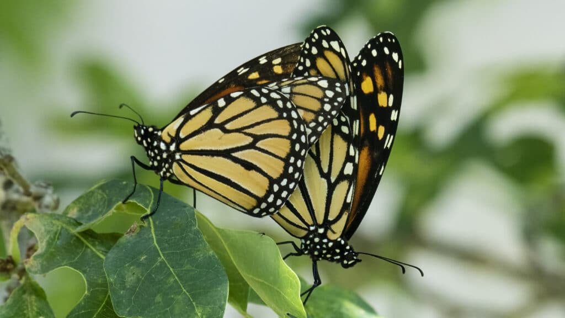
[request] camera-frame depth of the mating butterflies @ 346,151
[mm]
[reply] 235 mm.
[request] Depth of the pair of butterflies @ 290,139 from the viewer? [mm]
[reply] 227 mm.
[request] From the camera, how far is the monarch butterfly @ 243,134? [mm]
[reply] 236 mm.
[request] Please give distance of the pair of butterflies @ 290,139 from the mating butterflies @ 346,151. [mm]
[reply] 16 mm.
